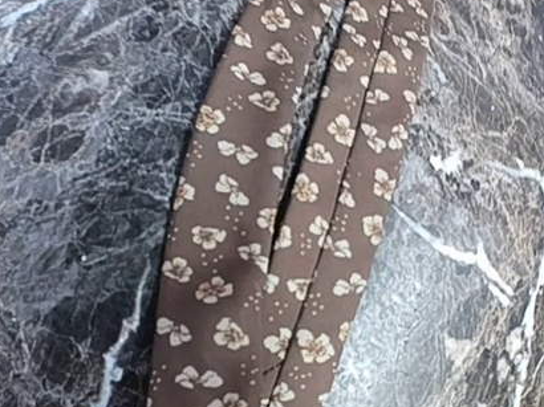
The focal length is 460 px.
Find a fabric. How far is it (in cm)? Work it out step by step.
Position in the image: (280, 203)
Edges: (172, 220), (367, 270)
Span in pixels = √((367 − 172)² + (270 − 220)²) = 201 px
Real span ≈ 7.3 cm
Distance = focal length × real span ÷ span in pixels = 460 × 7.3 ÷ 201 = 16.7 cm
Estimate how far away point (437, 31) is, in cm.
19.5
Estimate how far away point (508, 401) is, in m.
0.18
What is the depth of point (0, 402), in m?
0.13
